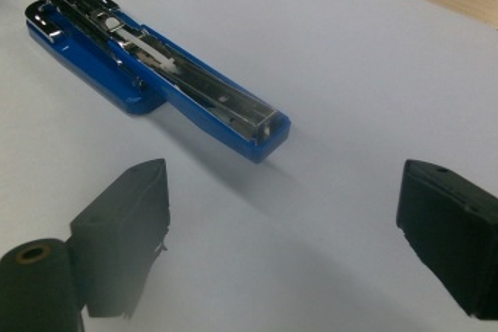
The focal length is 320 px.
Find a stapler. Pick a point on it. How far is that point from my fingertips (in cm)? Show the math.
Where the fingertips would meet: pixel (279, 175), depth ≈ 11.2 cm
Stapler: pixel (146, 73), depth ≈ 16.6 cm
Ahead = object depth - fingertip depth = 16.6 - 11.2 = 5.4 cm
Right of the fingertips ≈ -6.5 cm
Down from the fingertips ≈ -5.0 cm
Total distance = sqrt(ahead^2 + right^2 + down^2) = sqrt(5.4^2 + (-6.5)^2 + (-5.0)^2) = 9.8 cm
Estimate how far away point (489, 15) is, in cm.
29.7
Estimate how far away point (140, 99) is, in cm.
18.1
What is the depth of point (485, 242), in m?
0.066
